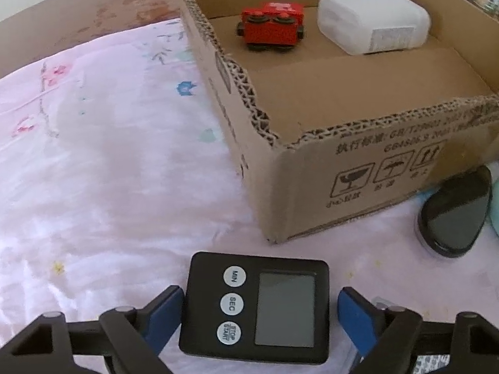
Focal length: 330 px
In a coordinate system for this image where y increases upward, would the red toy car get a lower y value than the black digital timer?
no
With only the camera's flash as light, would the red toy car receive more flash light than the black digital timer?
no
